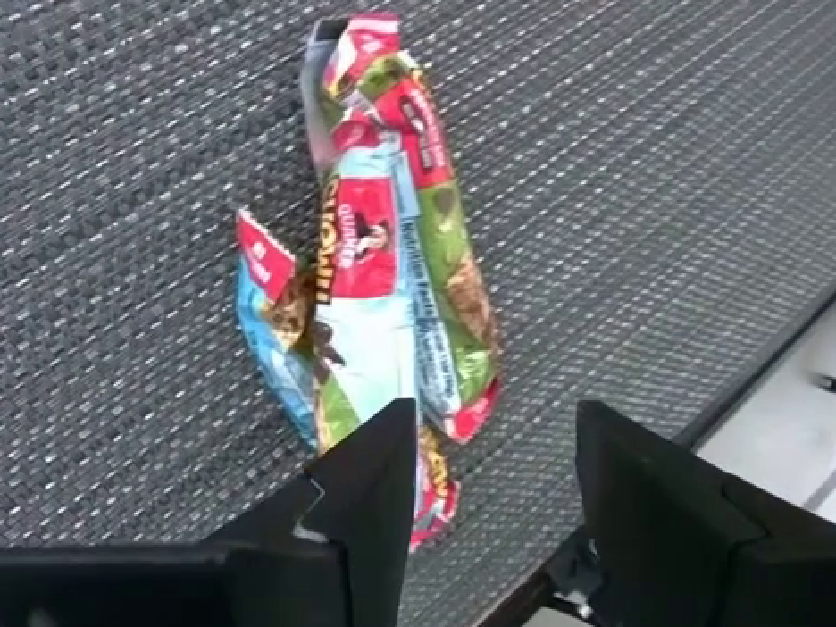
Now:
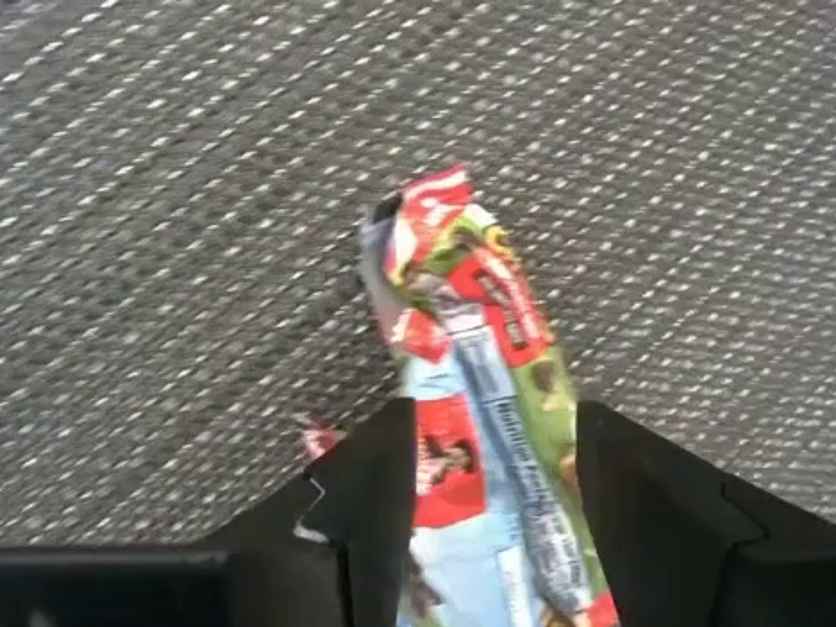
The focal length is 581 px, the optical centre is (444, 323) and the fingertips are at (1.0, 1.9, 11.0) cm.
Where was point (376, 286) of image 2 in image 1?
[311, 104]
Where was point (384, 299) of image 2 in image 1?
[316, 119]
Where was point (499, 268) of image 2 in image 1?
[419, 99]
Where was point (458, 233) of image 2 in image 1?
[389, 62]
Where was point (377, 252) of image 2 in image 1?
[318, 68]
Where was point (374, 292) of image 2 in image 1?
[308, 110]
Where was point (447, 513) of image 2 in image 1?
[366, 287]
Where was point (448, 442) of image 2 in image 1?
[372, 221]
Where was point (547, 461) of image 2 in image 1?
[437, 279]
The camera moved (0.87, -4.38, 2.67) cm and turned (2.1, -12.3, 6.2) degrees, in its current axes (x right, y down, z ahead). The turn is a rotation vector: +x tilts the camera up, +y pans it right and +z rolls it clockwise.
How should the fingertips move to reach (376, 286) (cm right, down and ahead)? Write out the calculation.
Match in image 1: (311, 104)
Lens distortion: small
Corrected for the turn = (311, 104) rotated by (-2.1, 12.3, -6.2) degrees = (418, 142)
Shift in y = 142 - 286 = -144 px
Pixels from centre = 142 - 323 = -181 px
Depth = (focal length × move down - pixels from centre × move ahead) / shift = (581 × (-4.38) - (-181) × 2.67) / (-144) = (-2544.78 - (-483.27)) / (-144) = -2061.51 / (-144) = 14.3 cm
Right of the camera = (x - centre x) × depth / focal length = (376 - 444) × 14.3 / 581 = -1.7 cm
Down from the camera = (y - centre y) × depth / focal length = (286 - 323) × 14.3 / 581 = -0.9 cm
Offset = (right, down, depth) - fingertips = (-1.7, -0.9, 14.3) - (1.0, 1.9, 11.0) = (-2.7, -2.8, 3.3) cm
If I closed now, would that point be between the fingertips? no
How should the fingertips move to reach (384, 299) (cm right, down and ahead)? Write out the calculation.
Match in image 1: (316, 119)
Lens distortion: small
Corrected for the turn = (316, 119) rotated by (-2.1, 12.3, -6.2) degrees = (424, 156)
Shift in y = 156 - 299 = -143 px
Pixels from centre = 156 - 323 = -167 px
Depth = (focal length × move down - pixels from centre × move ahead) / shift = (581 × (-4.38) - (-167) × 2.67) / (-143) = (-2544.78 - (-445.89)) / (-143) = -2098.89 / (-143) = 14.7 cm
Right of the camera = (x - centre x) × depth / focal length = (384 - 444) × 14.7 / 581 = -1.5 cm
Down from the camera = (y - centre y) × depth / focal length = (299 - 323) × 14.7 / 581 = -0.6 cm
Offset = (right, down, depth) - fingertips = (-1.5, -0.6, 14.7) - (1.0, 1.9, 11.0) = (-2.5, -2.5, 3.7) cm
If I closed now, would that point be between the fingertips? no
